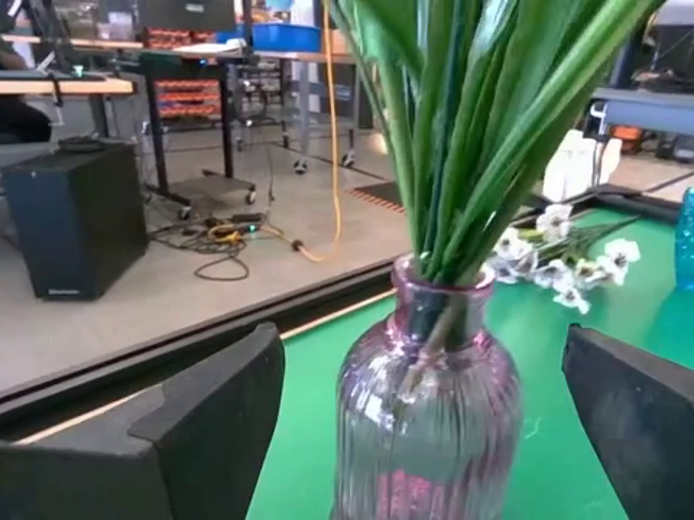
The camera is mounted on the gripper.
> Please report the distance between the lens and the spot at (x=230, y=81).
around 322.5 centimetres
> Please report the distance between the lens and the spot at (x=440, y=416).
around 12.4 centimetres
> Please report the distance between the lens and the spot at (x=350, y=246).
around 267.4 centimetres
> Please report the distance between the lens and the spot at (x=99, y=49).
around 274.3 centimetres
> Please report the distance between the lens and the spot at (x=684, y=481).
around 6.6 centimetres
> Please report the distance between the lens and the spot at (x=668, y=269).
around 44.3 centimetres
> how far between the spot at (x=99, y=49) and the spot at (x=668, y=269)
around 310.3 centimetres
